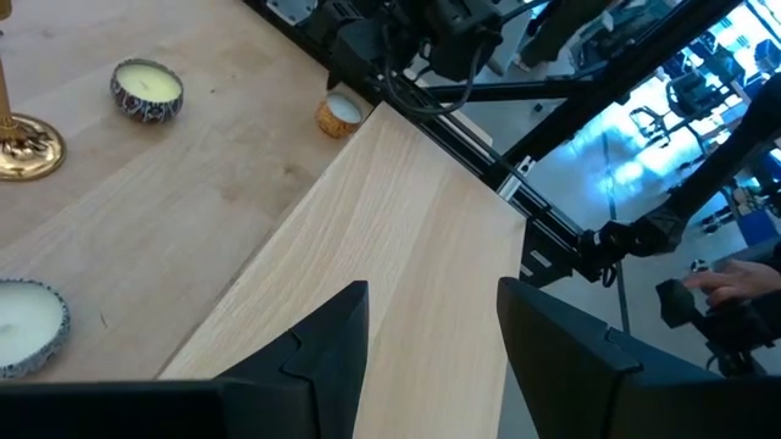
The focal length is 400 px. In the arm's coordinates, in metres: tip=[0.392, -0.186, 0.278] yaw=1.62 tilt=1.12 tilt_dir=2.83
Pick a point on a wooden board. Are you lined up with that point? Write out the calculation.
Wooden board: at (399, 224)
Going straight down, the gripper lands at: (185, 436)
Offset right in the picture ~ 0.084 m
Offset up in the picture ~ 0.140 m
Picture right, in the arm's axes = (cos(yaw), sin(yaw)) = (cos(1.62), sin(1.62)) = (-0.049, 0.999)
Picture up, in the arm's axes = (-sin(yaw), cos(yaw)) = (-0.999, -0.049)
Move = offset right * picture right + offset up * picture up = 0.084 * (-0.049, 0.999) + 0.140 * (-0.999, -0.049) = (-0.144, 0.077) m
Goal = tip + move = (0.392, -0.186) + (-0.144, 0.077) = (0.248, -0.109) m
Distance to move = sqrt((-0.144)**2 + 0.077**2) = 0.163 m
Lined up (within 0.02 m)? 0.163 >= 0.02, so no
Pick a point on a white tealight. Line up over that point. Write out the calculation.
White tealight: at (33, 311)
Going straight down, the gripper lands at: (185, 436)
Offset right in the picture ~ -0.117 m
Offset up in the picture ~ 0.058 m
Picture right, in the arm's axes = (cos(yaw), sin(yaw)) = (cos(1.62), sin(1.62)) = (-0.049, 0.999)
Picture up, in the arm's axes = (-sin(yaw), cos(yaw)) = (-0.999, -0.049)
Move = offset right * picture right + offset up * picture up = -0.117 * (-0.049, 0.999) + 0.058 * (-0.999, -0.049) = (-0.052, -0.120) m
Goal = tip + move = (0.392, -0.186) + (-0.052, -0.120) = (0.340, -0.306) m
Distance to move = sqrt((-0.052)**2 + (-0.120)**2) = 0.131 m
Lined up before the move (within 0.02 m)? 0.131 >= 0.02, so no
